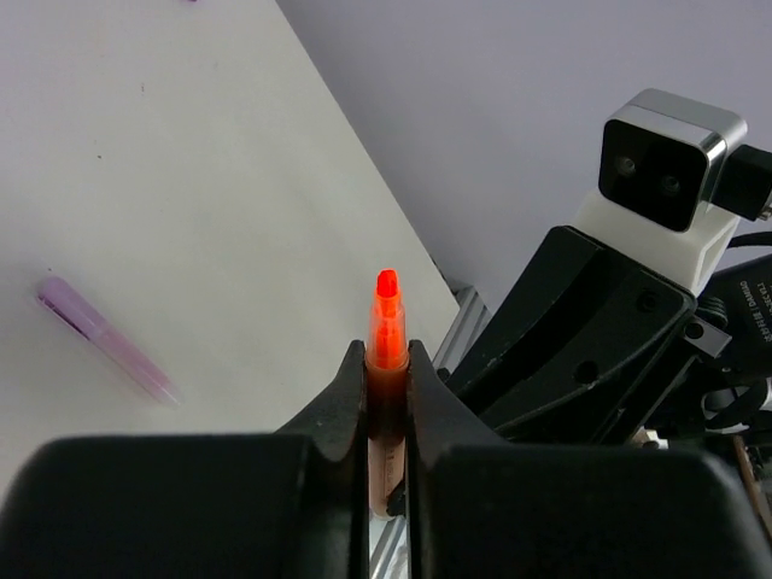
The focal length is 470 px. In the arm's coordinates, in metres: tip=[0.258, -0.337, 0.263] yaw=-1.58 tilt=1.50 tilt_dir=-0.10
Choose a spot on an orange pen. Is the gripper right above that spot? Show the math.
Orange pen: at (387, 358)
Spot straight below the gripper: (80, 468)
Offset right in the image ≈ -0.023 m (as if seen from straight overhead; perspective puts the point's pixel right of the landing spot)
Offset up in the image ≈ -0.017 m (as if seen from straight overhead; perspective puts the point's pixel above the landing spot)
Image right, in the arm's axes = (cos(yaw), sin(yaw)) = (cos(-1.58), sin(-1.58)) = (-0.009, -1.000)
Image up, in the arm's axes = (-sin(yaw), cos(yaw)) = (1.000, -0.009)
Move = offset right × image right + offset up × image up = -0.023 × (-0.009, -1.000) + (-0.017) × (1.000, -0.009) = (-0.017, 0.023) m
Target = tip + move = (0.258, -0.337) + (-0.017, 0.023) = (0.241, -0.314) m
Length of the move = √((-0.017)² + 0.023²) = 0.029 m
Lined up (within 0.02 m)? 0.029 ≥ 0.02, so no
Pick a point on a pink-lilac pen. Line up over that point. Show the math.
Pink-lilac pen: at (57, 294)
Spot straight below the gripper: (80, 468)
Offset right in the image ≈ -0.053 m
Offset up in the image ≈ 0.094 m
Image right, in the arm's axes = (cos(yaw), sin(yaw)) = (cos(-1.58), sin(-1.58)) = (-0.009, -1.000)
Image up, in the arm's axes = (-sin(yaw), cos(yaw)) = (1.000, -0.009)
Move = offset right × image right + offset up × image up = -0.053 × (-0.009, -1.000) + 0.094 × (1.000, -0.009) = (0.094, 0.052) m
Target = tip + move = (0.258, -0.337) + (0.094, 0.052) = (0.352, -0.285) m
Length of the move = √(0.094² + 0.052²) = 0.107 m
Lined up before moving (within 0.02 m)? 0.107 ≥ 0.02, so no
